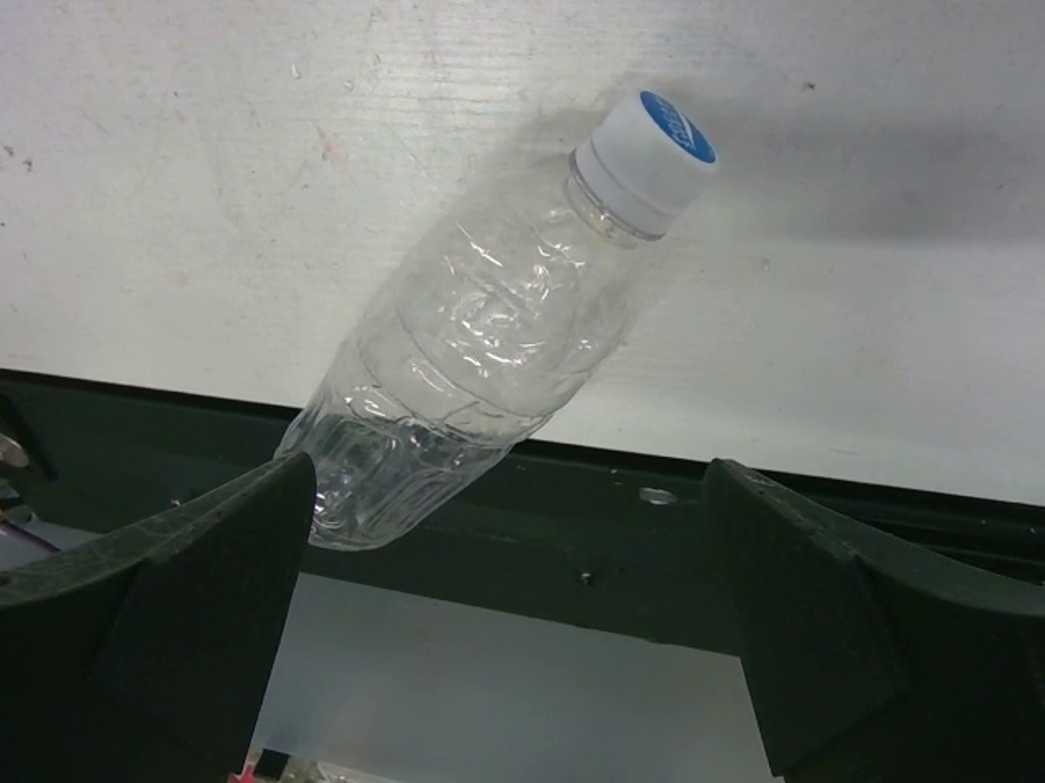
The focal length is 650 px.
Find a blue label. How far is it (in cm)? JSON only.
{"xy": [665, 115], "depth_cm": 15.2}
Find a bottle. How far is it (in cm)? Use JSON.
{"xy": [495, 318], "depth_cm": 18.1}
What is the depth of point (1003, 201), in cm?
17.6
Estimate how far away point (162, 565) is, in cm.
8.7
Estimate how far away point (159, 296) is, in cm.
27.7
